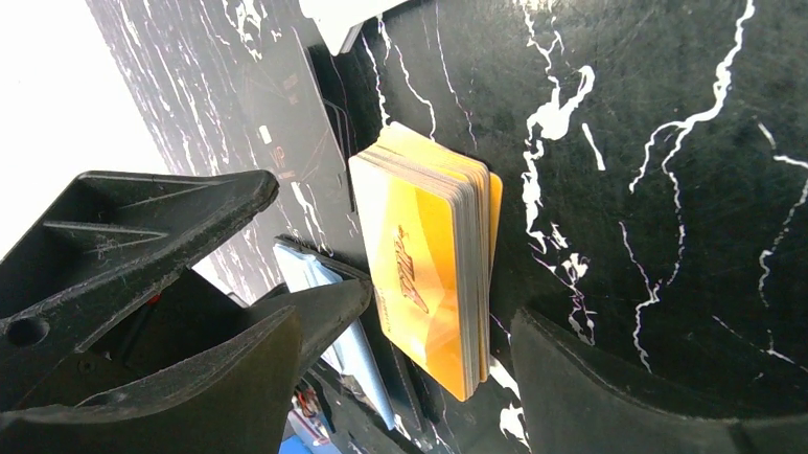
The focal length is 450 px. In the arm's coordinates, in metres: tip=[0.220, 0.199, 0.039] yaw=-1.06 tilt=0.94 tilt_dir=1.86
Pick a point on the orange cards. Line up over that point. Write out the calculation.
Orange cards: at (428, 282)
Going straight down, the gripper lands at: (434, 297)
Error right in the picture ≈ -0.003 m
Error up in the picture ≈ 0.005 m
Picture right, in the arm's axes = (cos(yaw), sin(yaw)) = (cos(-1.06), sin(-1.06)) = (0.489, -0.872)
Picture up, in the arm's axes = (-sin(yaw), cos(yaw)) = (0.872, 0.489)
Move = error right · picture right + error up · picture up = -0.003 · (0.489, -0.872) + 0.005 · (0.872, 0.489) = (0.003, 0.005) m
New position = tip + move = (0.220, 0.199) + (0.003, 0.005) = (0.223, 0.204) m
Length of the move = √(0.003² + 0.005²) = 0.006 m
Already lined up (within 0.02 m)? 0.006 < 0.02, so yes
